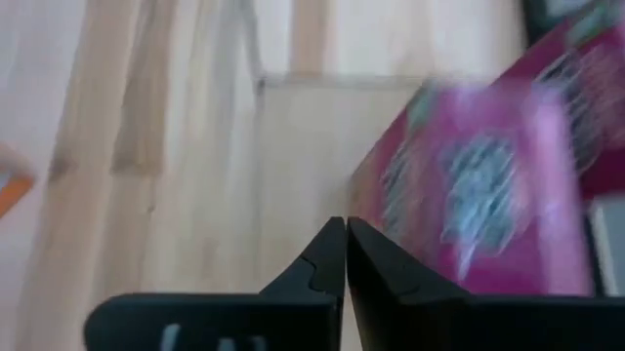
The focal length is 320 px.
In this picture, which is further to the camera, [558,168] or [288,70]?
[288,70]

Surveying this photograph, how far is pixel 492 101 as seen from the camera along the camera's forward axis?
0.348 ft

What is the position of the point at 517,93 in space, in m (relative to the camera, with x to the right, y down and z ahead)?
(0.070, -0.029, 0.107)

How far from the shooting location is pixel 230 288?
0.22m

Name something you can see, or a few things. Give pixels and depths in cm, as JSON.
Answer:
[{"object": "magenta carton", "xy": [410, 195], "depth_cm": 11.9}]

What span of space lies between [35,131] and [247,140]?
162 mm

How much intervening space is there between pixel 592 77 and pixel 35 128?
1.127 feet

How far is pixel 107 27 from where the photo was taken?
0.27 meters

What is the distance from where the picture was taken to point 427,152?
111mm

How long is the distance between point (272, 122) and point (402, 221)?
0.12 m

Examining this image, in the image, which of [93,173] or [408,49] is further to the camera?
[408,49]

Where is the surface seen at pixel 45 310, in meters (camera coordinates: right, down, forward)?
(-0.180, 0.090, 0.210)

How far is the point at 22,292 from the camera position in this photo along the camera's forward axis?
0.21m

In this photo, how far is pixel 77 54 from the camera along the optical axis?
10.23 inches

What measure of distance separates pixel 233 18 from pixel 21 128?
190 mm

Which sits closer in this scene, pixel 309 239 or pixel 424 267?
pixel 424 267

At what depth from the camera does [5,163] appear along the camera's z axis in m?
0.22

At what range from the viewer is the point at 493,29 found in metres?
0.30
